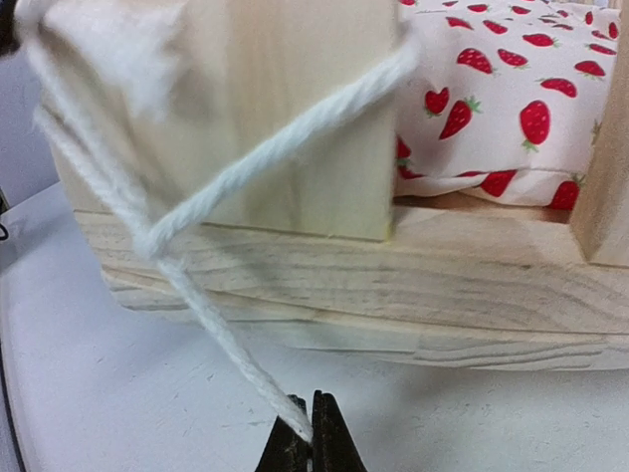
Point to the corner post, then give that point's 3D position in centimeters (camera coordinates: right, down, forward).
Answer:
(285,107), at (-0.6, -2.6, 6.6)

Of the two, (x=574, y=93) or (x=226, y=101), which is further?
(x=574, y=93)

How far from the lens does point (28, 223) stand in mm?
332

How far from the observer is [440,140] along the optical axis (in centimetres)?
11.6

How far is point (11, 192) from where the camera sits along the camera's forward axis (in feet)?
1.23

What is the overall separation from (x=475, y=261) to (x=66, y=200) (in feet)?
1.55

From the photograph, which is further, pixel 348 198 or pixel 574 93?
pixel 574 93

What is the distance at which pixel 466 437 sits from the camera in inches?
5.44

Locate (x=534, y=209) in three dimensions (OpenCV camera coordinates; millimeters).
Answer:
(88, -11, 117)

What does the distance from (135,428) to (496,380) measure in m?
0.20

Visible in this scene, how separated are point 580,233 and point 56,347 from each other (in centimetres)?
29.1

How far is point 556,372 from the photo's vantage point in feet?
0.51

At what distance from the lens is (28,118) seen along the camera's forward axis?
357 millimetres

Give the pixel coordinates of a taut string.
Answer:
(215, 326)

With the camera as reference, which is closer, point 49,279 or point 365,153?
point 365,153

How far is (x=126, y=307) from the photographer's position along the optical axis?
0.11m

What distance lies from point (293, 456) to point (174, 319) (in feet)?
0.22

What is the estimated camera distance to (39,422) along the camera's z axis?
0.465ft

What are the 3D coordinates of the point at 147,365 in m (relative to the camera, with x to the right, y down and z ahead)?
(-0.102, 0.080, 0.182)
